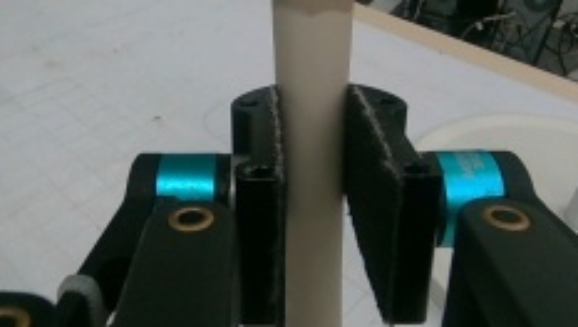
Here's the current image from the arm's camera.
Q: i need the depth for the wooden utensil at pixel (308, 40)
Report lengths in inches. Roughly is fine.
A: 3 in or so.
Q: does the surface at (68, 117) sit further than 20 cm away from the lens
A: yes
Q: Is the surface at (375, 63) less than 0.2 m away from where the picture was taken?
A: no
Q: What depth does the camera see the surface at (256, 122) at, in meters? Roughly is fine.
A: 0.09 m.
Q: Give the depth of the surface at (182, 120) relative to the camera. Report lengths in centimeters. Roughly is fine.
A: About 39 cm from the camera.
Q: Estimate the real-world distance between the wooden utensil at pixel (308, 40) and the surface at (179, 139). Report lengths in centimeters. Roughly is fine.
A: About 29 cm apart.
